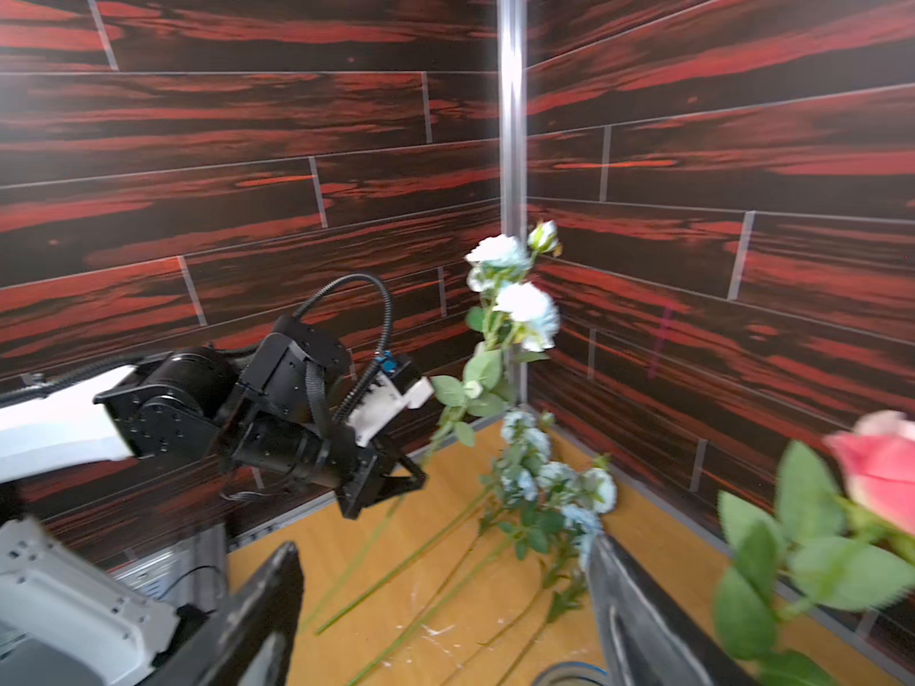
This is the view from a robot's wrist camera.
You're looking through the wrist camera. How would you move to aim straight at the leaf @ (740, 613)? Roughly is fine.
right: 19 centimeters / down: 17 centimeters

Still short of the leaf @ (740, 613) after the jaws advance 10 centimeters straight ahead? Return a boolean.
false

